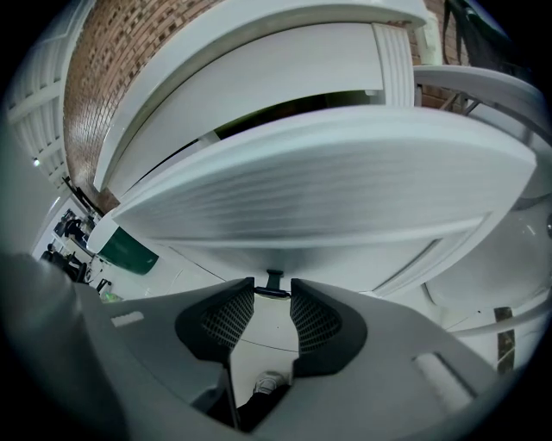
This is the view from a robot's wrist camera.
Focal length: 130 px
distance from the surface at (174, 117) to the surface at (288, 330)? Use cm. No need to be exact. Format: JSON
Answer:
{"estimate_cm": 74}
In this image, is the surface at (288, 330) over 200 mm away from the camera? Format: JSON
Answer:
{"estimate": true}
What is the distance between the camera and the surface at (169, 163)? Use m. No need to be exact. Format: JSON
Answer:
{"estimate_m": 0.24}
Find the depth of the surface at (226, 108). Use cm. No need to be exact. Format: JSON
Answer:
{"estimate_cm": 16}
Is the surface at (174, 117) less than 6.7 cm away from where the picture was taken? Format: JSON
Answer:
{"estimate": false}
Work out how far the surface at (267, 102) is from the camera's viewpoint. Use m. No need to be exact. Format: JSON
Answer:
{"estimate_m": 0.15}
